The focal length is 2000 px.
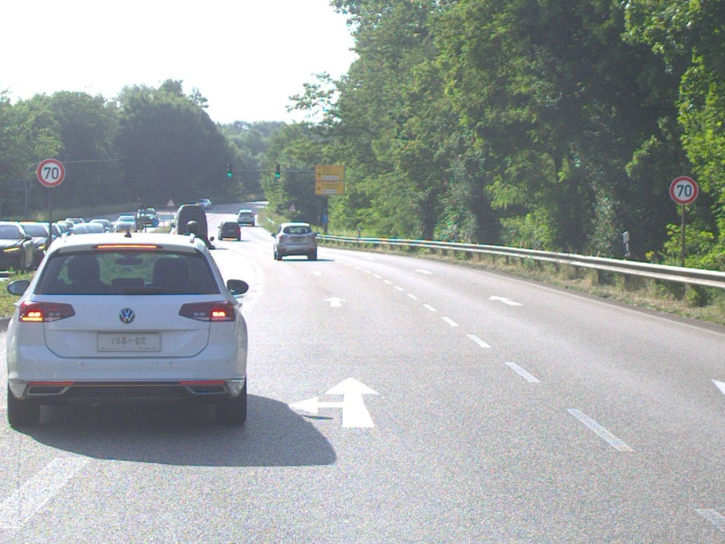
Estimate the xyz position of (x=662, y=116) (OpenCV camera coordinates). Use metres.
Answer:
(8.31, -4.27, 55.61)

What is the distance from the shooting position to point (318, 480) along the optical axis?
39.3 ft

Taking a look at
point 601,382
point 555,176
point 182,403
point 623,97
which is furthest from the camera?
point 555,176

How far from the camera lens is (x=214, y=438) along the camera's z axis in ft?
46.4

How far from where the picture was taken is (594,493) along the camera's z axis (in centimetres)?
1132

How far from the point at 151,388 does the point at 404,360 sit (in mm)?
9058

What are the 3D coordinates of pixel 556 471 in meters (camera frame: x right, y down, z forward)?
(1.21, 1.23, 12.44)

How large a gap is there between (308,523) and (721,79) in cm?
3272

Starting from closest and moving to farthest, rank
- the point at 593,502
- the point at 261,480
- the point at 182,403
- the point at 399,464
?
the point at 593,502 → the point at 261,480 → the point at 399,464 → the point at 182,403

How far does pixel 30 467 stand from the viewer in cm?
1243

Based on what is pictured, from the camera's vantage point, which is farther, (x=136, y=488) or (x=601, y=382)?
(x=601, y=382)

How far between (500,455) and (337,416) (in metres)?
2.98

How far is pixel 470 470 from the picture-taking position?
12.3 m

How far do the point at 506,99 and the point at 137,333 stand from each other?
1894 inches

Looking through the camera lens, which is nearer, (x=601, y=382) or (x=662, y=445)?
(x=662, y=445)

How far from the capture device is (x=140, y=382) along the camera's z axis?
44.0 feet

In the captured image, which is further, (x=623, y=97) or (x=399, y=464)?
(x=623, y=97)

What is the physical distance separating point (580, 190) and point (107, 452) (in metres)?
57.8

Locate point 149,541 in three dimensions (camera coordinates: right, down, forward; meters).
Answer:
(-1.02, 1.29, 9.62)

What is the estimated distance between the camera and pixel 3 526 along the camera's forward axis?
1003 cm

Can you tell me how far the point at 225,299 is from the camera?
1369cm

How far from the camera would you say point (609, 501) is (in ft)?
36.3

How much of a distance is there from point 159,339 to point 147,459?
971mm
